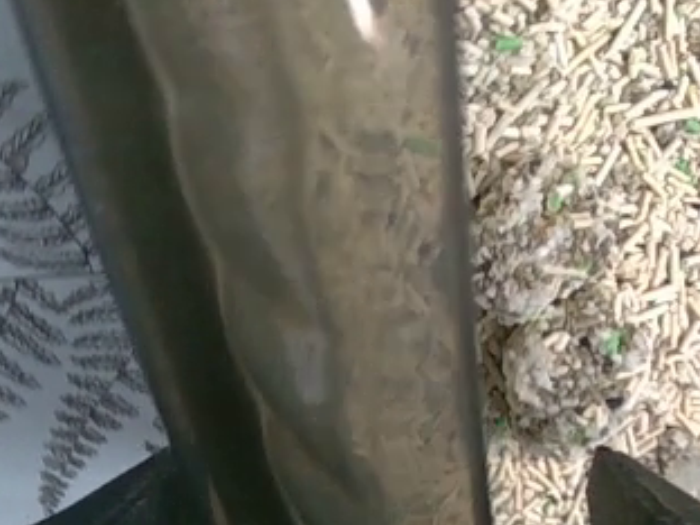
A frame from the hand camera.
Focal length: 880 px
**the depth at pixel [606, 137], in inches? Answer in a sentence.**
From where the picture was taken, pixel [606, 137] is about 6.3 inches away.

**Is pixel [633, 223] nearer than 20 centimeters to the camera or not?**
yep

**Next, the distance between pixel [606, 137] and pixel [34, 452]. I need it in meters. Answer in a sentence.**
The straight-line distance between pixel [606, 137] and pixel [34, 452] is 0.123 meters.

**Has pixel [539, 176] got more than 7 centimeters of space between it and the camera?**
yep

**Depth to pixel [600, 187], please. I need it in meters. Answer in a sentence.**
The camera sees pixel [600, 187] at a depth of 0.162 meters.

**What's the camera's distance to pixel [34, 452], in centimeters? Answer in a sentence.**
From the lens, pixel [34, 452] is about 17.0 centimeters away.

